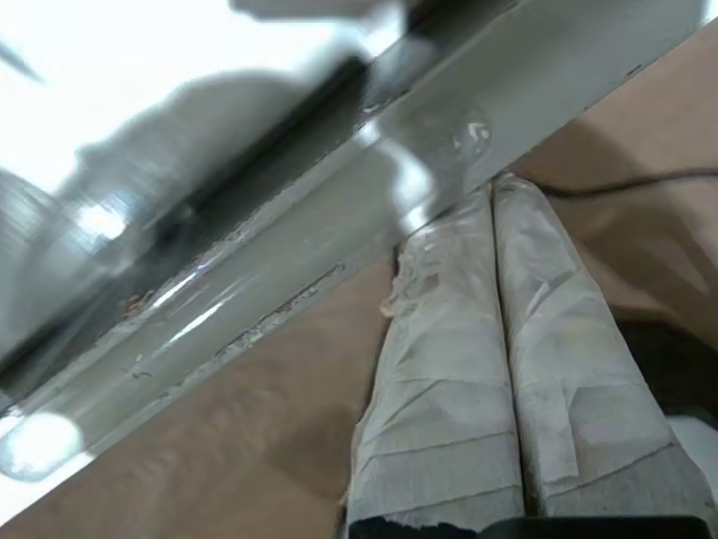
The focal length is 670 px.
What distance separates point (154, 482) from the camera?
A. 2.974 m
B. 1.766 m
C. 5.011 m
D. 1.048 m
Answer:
D. 1.048 m
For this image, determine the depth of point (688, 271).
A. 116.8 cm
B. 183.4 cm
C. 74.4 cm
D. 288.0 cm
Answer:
C. 74.4 cm
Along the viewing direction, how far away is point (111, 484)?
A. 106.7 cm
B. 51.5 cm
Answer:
A. 106.7 cm
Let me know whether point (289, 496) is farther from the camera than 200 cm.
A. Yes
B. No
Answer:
B. No
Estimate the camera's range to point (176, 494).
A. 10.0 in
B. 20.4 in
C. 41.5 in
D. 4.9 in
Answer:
C. 41.5 in
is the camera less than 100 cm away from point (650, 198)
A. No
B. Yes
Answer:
B. Yes
